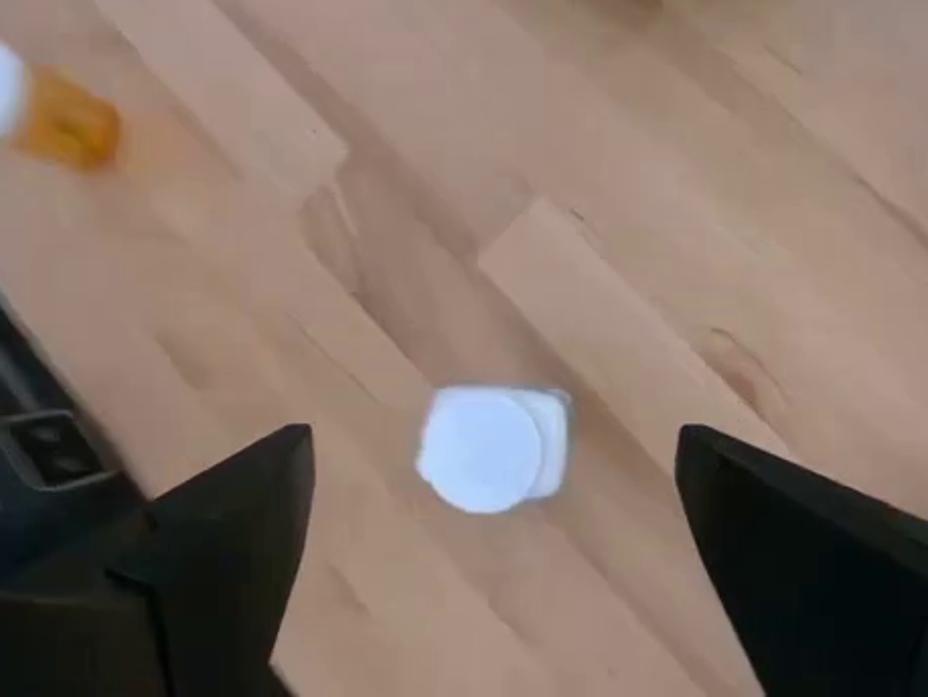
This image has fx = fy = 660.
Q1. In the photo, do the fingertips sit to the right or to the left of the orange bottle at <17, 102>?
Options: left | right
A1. right

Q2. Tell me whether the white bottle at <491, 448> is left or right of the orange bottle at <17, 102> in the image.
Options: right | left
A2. right

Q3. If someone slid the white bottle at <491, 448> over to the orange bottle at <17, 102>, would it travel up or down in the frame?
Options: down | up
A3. up

